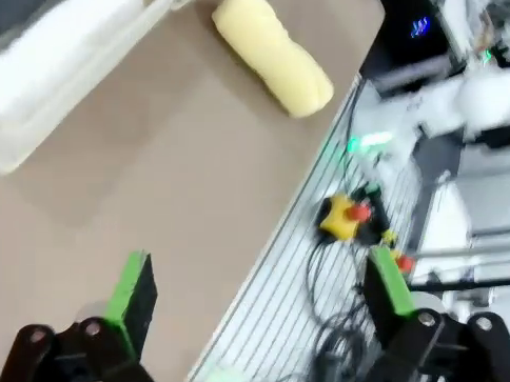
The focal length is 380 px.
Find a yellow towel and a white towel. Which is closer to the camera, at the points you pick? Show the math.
Yellow towel: at (247, 21), depth ≈ 49.8 cm
White towel: at (13, 83), depth ≈ 27.4 cm
Comparison: 27.4 < 49.8
Answer: white towel
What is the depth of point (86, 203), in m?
0.380
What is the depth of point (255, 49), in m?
0.521
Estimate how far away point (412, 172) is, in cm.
115.2
